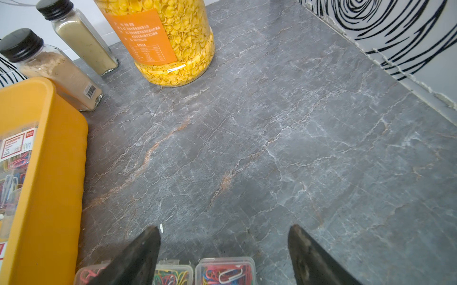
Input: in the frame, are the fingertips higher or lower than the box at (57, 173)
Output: Lower
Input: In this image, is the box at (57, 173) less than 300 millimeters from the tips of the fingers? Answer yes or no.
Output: Yes
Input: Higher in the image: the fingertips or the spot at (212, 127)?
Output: The spot at (212, 127)
